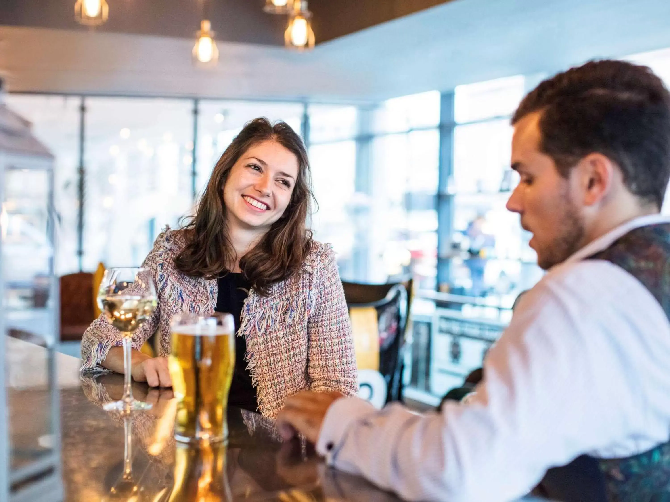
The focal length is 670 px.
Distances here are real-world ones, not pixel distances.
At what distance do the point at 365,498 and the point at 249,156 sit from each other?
1.39 m

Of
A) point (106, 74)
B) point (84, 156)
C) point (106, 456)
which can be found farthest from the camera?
point (84, 156)

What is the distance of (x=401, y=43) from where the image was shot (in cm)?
524

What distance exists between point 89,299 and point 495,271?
4017 mm

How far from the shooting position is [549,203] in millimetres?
990

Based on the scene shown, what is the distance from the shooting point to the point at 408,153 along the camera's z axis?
8.26 m

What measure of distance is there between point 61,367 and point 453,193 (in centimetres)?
652

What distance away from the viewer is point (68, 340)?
206 inches

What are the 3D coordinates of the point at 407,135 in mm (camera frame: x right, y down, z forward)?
(884, -1415, 8250)

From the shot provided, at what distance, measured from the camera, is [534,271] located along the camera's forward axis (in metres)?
6.66

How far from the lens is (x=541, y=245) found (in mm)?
1032

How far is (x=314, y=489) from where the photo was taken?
0.73m

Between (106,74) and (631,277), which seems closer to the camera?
(631,277)

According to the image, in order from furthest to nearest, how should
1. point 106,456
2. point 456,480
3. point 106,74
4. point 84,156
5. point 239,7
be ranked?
point 84,156, point 106,74, point 239,7, point 106,456, point 456,480

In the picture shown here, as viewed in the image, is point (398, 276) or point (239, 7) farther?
point (398, 276)

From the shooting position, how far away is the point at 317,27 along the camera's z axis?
17.9 feet

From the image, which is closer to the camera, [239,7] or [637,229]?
[637,229]

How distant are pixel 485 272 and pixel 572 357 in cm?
654

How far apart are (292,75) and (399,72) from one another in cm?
109

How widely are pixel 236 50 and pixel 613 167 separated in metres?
5.12

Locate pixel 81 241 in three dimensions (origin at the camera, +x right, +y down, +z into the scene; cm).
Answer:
(-299, -11, 794)

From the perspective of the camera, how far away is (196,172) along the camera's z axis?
27.2 ft

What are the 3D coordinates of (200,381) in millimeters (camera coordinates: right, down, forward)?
(-182, 176, 909)
